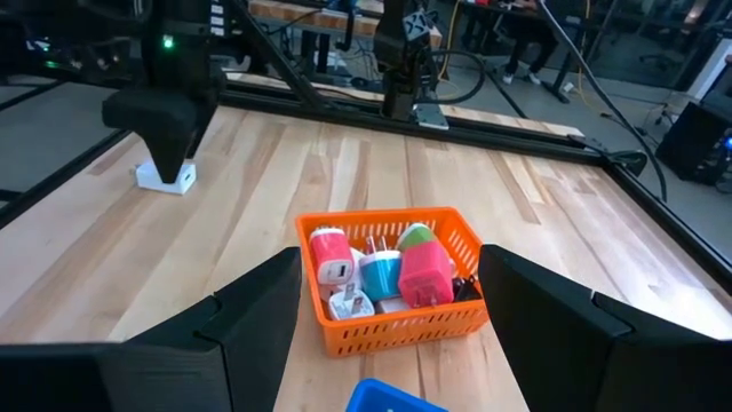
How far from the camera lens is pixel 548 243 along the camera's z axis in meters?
0.437

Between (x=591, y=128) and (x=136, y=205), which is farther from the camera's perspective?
(x=591, y=128)

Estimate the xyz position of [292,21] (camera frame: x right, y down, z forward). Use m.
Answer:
(-0.281, -0.709, 1.458)

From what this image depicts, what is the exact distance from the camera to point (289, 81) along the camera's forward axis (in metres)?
0.584

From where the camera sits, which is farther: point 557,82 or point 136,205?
point 557,82

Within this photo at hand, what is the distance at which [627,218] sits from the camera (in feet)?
1.676

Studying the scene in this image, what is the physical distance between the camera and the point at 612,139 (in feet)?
9.714

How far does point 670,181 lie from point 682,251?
278.0cm

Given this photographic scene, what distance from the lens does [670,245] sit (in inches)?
18.51

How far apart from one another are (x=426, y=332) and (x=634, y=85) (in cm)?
475.2

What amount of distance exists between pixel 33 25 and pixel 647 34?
484.3cm

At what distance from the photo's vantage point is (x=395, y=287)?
0.281m

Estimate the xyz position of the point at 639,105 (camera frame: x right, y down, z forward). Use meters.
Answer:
(2.807, -0.978, 3.755)

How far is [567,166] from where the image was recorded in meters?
0.621

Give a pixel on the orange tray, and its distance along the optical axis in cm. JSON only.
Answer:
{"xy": [389, 319], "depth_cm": 24.6}

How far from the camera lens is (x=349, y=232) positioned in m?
0.332

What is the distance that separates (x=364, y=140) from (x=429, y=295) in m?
0.358

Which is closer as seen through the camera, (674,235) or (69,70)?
(674,235)

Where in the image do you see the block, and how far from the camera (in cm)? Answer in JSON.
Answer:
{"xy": [185, 177], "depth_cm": 40.4}
